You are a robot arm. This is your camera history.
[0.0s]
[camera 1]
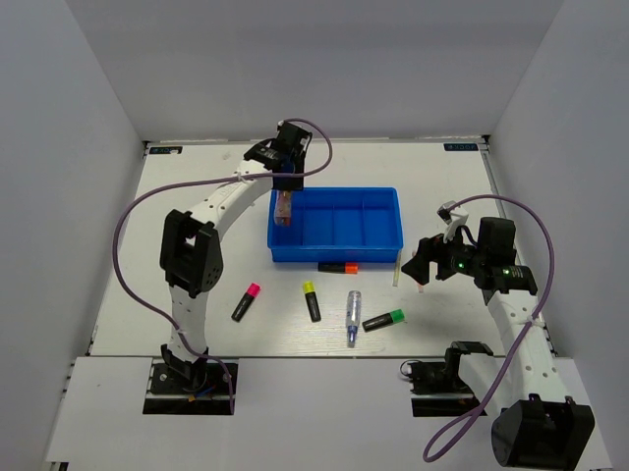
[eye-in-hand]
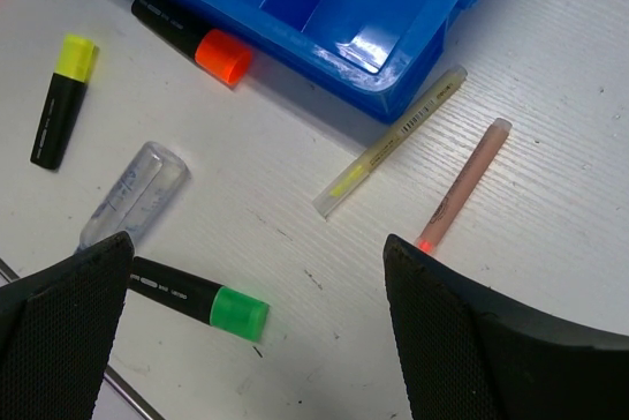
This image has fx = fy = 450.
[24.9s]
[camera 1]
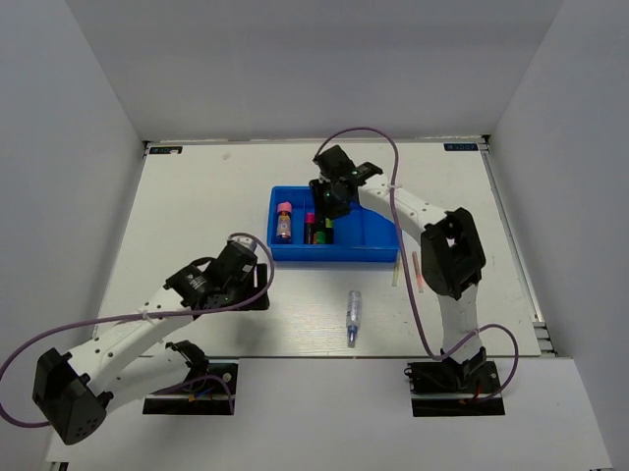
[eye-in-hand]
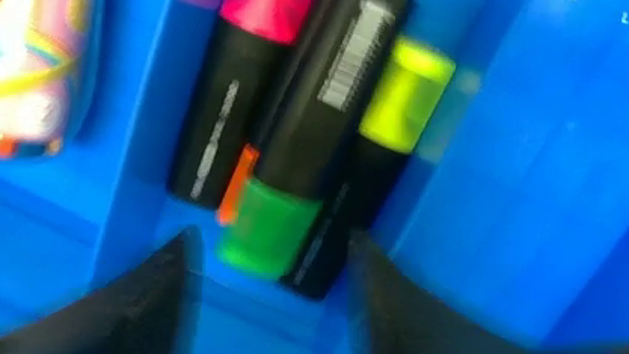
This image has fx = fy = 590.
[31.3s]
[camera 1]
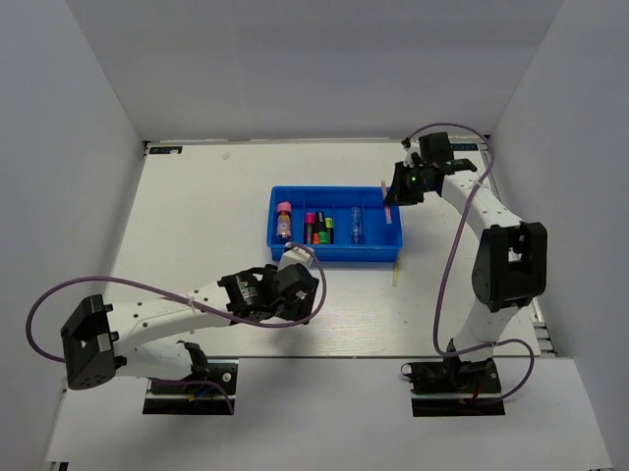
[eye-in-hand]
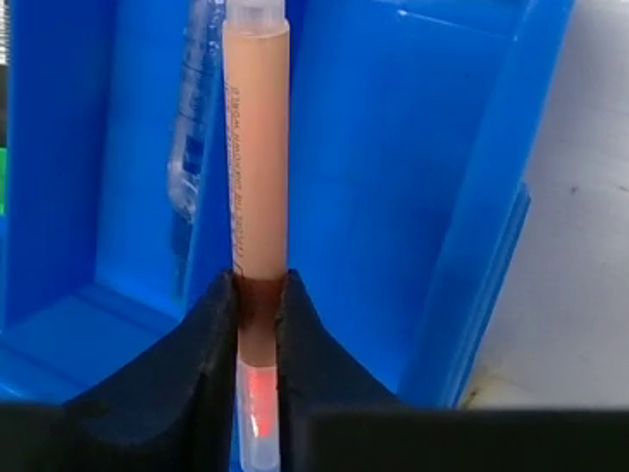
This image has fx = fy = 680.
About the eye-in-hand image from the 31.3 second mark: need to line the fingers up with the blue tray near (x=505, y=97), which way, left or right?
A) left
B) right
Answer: B)
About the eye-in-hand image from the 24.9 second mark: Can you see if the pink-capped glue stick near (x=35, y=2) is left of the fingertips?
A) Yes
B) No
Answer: A)
